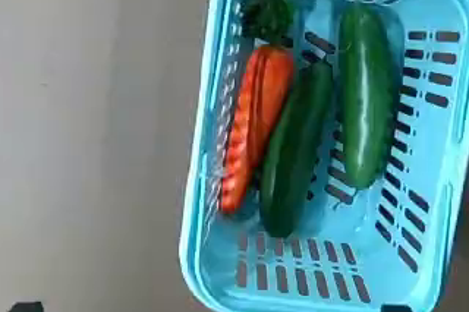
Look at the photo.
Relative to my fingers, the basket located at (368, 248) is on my right.
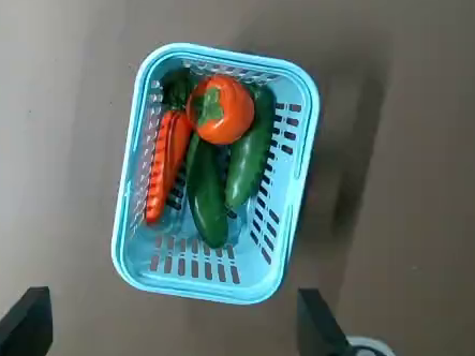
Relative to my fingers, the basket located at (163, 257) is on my left.
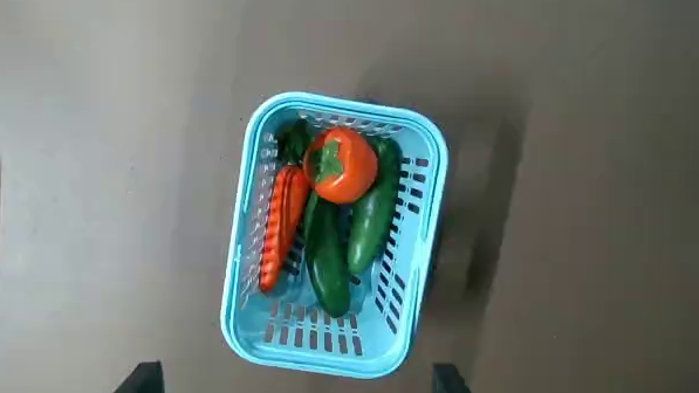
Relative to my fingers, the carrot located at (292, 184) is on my left.
